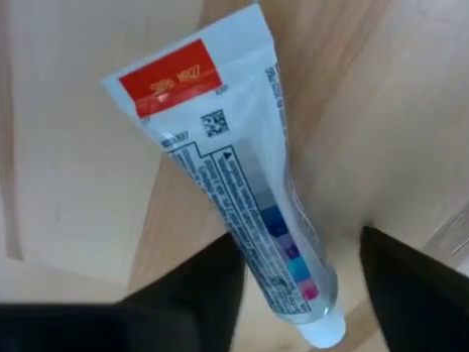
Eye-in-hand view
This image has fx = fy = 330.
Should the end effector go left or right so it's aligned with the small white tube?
Left.
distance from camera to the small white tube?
0.070 m.
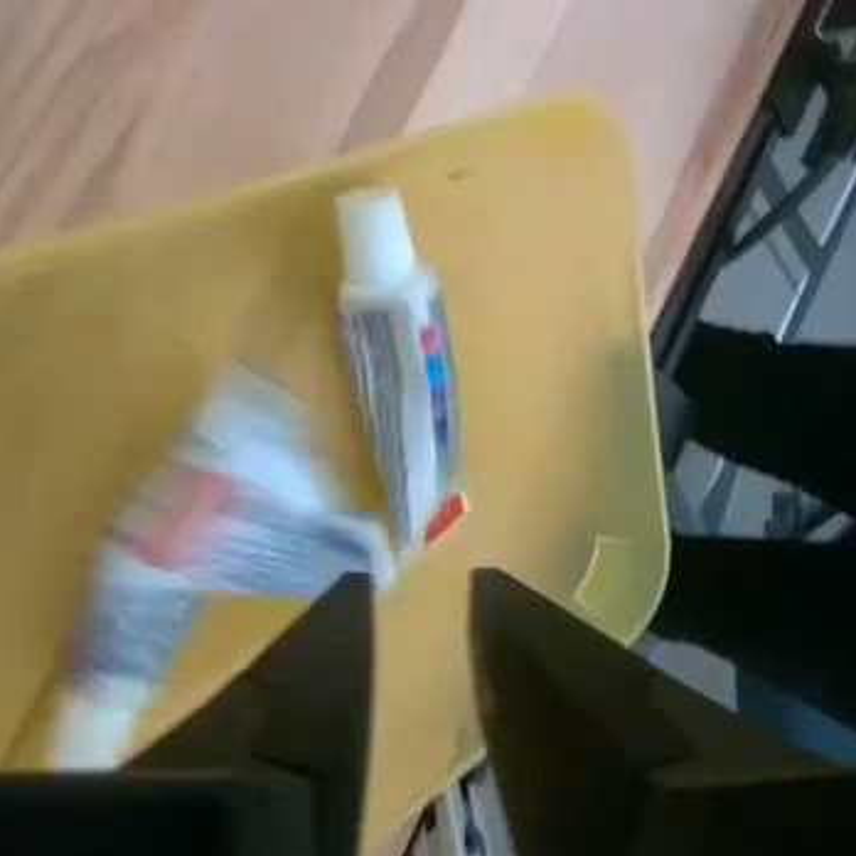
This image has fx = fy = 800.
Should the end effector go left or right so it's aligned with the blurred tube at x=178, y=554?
Left.
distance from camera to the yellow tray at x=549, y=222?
0.248 m.
